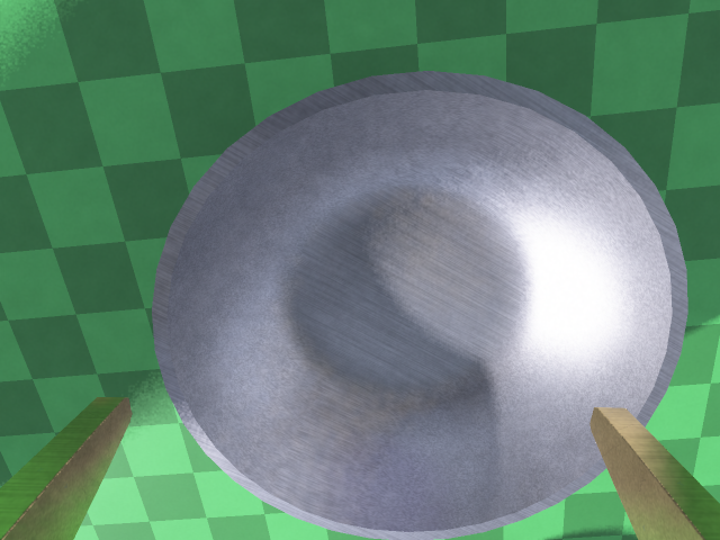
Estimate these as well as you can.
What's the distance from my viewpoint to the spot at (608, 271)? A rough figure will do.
4 in
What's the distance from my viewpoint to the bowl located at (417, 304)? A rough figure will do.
5 in
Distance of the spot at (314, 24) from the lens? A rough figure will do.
4 in
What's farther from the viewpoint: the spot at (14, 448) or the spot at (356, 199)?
the spot at (14, 448)
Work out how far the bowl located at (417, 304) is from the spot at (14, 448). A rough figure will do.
5 in
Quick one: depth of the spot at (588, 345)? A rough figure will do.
5 in
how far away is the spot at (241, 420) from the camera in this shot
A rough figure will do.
5 in
